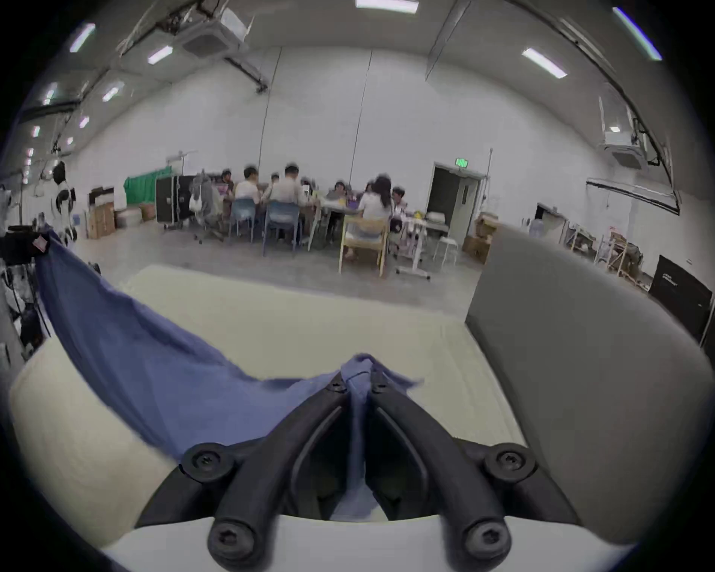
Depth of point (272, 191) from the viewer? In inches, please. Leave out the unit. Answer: 100.1
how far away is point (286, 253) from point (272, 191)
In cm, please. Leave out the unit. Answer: 92.1
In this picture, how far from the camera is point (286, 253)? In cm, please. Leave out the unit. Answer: 302.9
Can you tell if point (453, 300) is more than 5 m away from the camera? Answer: no
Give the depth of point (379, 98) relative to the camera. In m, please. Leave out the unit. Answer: 4.069
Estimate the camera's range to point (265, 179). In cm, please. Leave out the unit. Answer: 507.8
